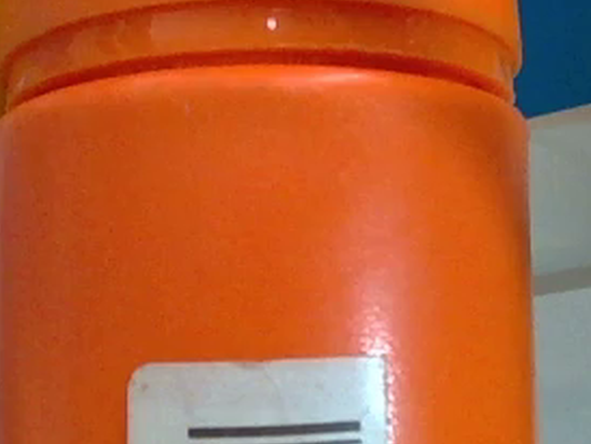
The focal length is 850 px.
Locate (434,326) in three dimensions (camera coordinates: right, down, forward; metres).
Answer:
(0.010, 0.008, 0.063)

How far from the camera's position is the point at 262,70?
6.1cm

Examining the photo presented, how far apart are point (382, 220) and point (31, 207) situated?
2.7cm

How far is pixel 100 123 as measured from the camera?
0.200ft

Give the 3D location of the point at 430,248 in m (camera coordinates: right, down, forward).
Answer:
(0.010, 0.002, 0.063)

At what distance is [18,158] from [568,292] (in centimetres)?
63.3

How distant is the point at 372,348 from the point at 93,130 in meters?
0.025

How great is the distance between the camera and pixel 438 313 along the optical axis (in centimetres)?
6.3

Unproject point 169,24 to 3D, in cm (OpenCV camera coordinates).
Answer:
(-0.9, -1.4, 6.2)

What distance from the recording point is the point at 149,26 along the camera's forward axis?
62mm

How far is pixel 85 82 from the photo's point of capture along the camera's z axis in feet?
0.209

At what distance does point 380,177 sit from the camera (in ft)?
0.201

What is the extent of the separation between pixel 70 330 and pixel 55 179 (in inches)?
0.44

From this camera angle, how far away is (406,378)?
62mm

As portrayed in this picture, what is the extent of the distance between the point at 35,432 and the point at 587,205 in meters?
0.675

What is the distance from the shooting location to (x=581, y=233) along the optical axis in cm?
69.8

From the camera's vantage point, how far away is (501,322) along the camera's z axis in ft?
0.223
